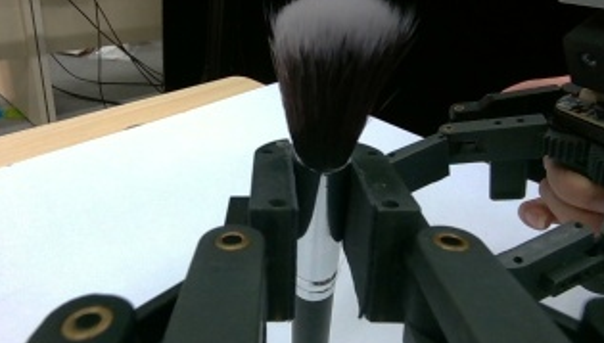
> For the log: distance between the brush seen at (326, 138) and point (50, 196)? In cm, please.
33.6 cm
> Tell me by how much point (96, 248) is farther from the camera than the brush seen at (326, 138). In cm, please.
21.8 cm
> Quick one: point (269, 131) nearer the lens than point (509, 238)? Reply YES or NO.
NO
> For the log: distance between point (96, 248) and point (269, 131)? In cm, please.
24.7 cm
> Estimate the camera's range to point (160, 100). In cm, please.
57.1 cm
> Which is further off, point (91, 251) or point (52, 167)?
point (52, 167)
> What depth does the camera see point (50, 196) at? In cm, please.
34.1 cm
